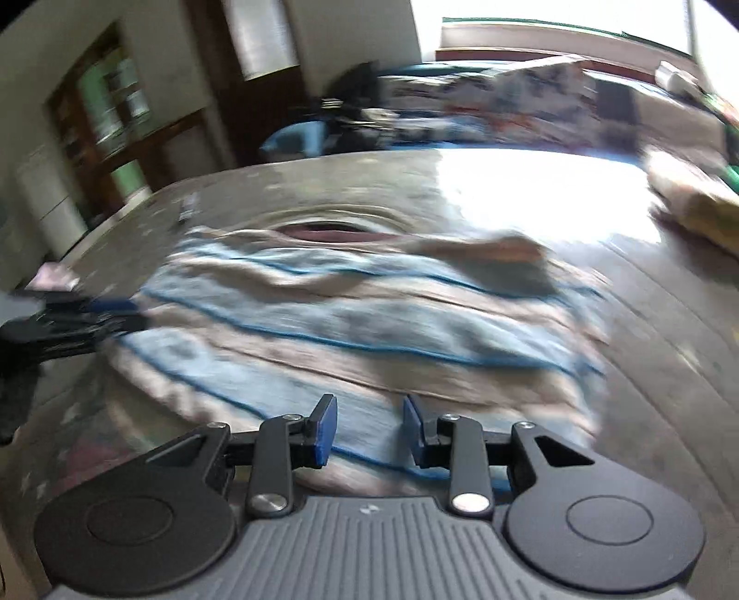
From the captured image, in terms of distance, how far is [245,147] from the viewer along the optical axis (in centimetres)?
242.7

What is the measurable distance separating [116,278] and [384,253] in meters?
0.41

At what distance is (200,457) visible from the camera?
69 millimetres

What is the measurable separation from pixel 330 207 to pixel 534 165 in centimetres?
27.4

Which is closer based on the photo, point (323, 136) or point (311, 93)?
point (323, 136)

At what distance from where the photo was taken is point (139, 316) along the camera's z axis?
263mm

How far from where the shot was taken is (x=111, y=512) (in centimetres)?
4.2

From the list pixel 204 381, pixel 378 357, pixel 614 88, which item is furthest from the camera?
pixel 614 88

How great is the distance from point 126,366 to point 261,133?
8.767 ft

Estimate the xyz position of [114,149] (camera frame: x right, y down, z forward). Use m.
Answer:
(-3.405, -2.313, 3.279)

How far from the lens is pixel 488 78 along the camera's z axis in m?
1.31

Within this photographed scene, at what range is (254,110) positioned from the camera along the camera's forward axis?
2.24 metres

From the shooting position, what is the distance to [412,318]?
7.87 inches

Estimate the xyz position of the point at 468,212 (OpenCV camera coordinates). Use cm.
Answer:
(10.2, -10.9, 32.3)

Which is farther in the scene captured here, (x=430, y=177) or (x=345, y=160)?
(x=345, y=160)

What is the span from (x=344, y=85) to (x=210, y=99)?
123.0cm

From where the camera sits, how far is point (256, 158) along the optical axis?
2501mm

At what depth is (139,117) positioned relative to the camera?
7.946 feet

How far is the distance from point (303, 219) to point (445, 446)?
34.4 cm

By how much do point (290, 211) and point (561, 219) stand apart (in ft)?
1.02

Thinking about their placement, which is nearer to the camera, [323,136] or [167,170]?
[323,136]

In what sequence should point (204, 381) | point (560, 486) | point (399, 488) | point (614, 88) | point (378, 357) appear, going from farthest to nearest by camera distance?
point (614, 88)
point (204, 381)
point (378, 357)
point (399, 488)
point (560, 486)

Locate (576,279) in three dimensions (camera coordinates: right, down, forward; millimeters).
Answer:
(160, -31, 227)
